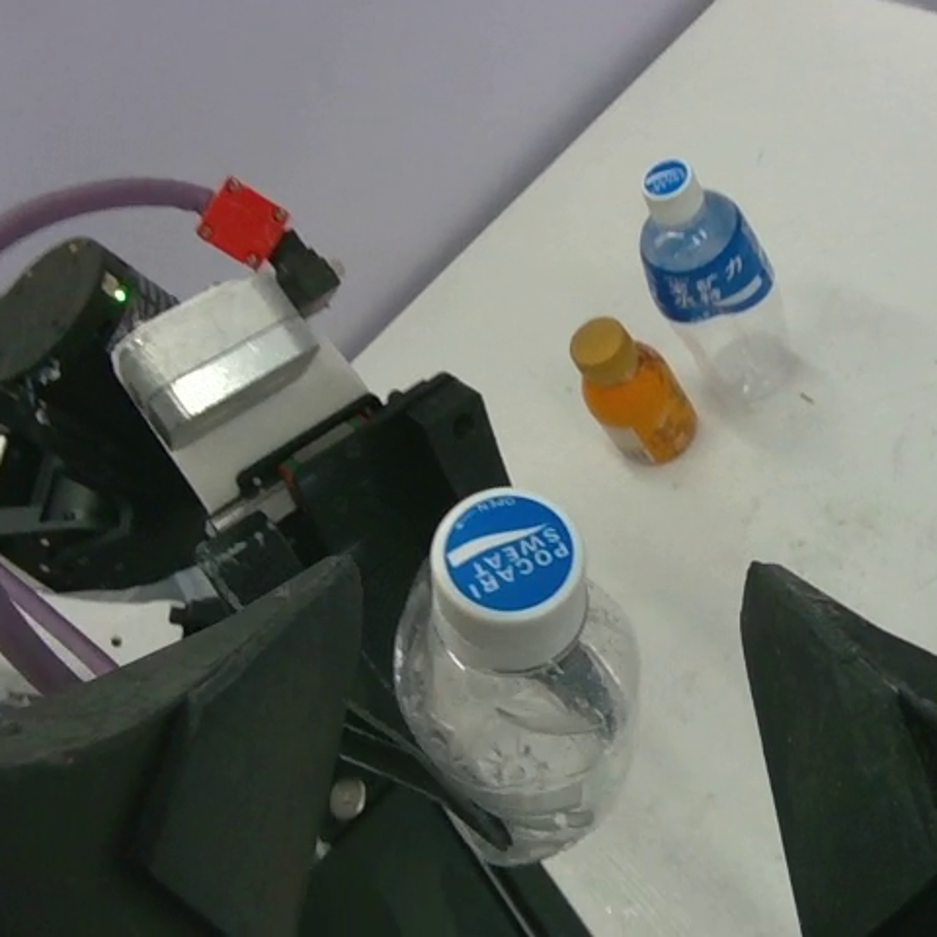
Measured against the blue-and-white cap at (506, 555), the blue bottle at (707, 264) falls to the right in the image.
In the image, the sideways direction away from the small orange bottle at (637, 401) for the gripper is left.
the blue bottle at (707, 264) is the destination; in depth from the camera, the blue-and-white cap at (506, 555) goes farther
